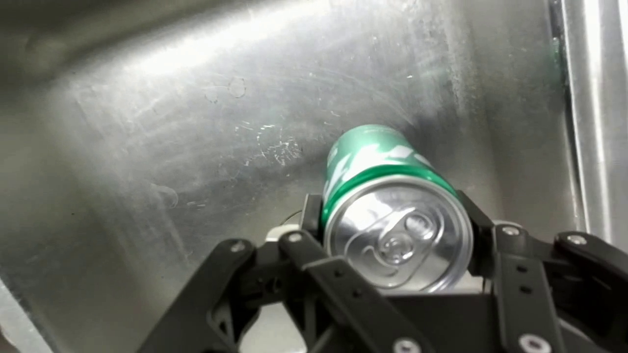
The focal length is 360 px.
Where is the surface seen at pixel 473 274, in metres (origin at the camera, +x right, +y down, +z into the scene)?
(0.060, 0.037, 0.139)

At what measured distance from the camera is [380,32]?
0.295m

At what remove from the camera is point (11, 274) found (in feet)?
0.778

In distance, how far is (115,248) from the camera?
332mm

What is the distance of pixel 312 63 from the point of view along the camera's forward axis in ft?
1.002

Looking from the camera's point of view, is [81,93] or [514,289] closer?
[514,289]

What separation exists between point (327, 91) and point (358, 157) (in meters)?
0.171

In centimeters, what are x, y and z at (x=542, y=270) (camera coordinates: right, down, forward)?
(6.1, 2.5, 9.7)

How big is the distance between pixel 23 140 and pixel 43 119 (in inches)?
1.26

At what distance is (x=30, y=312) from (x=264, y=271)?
225 millimetres

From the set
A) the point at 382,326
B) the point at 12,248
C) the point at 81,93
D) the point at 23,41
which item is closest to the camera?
the point at 382,326

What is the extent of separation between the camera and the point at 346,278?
0.311ft

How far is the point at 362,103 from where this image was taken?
1.033 feet

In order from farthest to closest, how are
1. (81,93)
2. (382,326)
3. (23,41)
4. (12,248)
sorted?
(81,93), (23,41), (12,248), (382,326)

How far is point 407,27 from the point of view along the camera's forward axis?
29.3cm

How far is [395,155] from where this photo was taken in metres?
0.149

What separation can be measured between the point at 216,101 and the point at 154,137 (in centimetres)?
6.7

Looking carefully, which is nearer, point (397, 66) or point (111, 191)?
point (397, 66)

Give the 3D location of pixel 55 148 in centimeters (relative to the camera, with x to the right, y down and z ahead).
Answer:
(-21.9, -2.5, 30.1)

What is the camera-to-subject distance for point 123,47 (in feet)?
0.987

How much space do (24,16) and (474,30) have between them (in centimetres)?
33.0

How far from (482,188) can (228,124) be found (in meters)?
0.238

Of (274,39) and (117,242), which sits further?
(117,242)
